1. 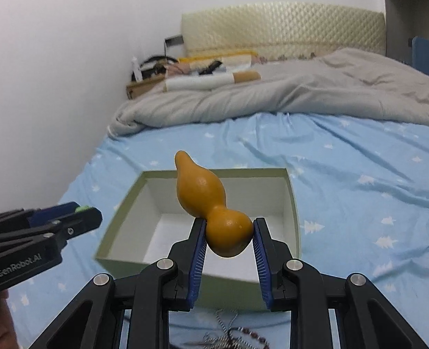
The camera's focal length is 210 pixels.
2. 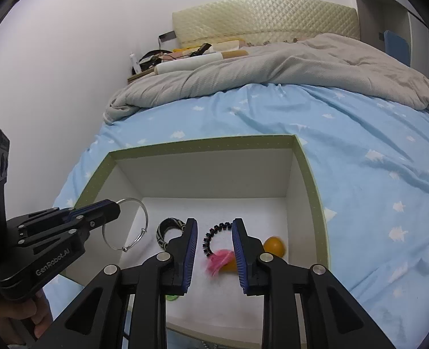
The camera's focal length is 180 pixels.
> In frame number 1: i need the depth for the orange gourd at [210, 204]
It's roughly 0.123m from the lens.
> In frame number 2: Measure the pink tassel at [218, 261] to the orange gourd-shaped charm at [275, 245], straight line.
0.065m
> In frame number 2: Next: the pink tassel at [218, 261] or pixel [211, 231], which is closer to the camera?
the pink tassel at [218, 261]
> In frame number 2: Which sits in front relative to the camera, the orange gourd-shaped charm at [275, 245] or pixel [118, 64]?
The orange gourd-shaped charm at [275, 245], it seems.
